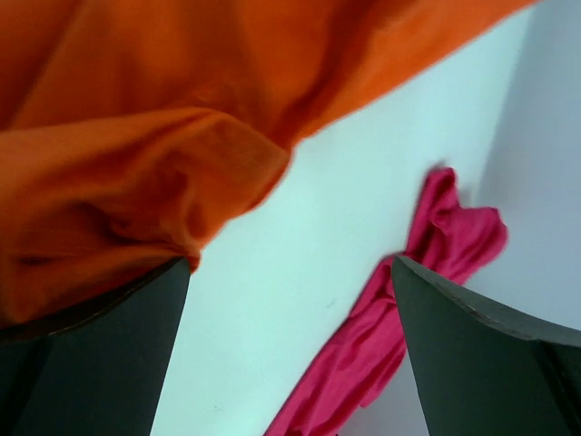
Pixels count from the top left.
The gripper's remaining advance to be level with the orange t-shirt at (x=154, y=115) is 2.5 centimetres.
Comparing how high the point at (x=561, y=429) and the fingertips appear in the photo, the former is lower.
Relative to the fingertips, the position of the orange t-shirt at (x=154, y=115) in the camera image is higher.
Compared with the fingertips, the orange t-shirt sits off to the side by 4.6 centimetres to the left.
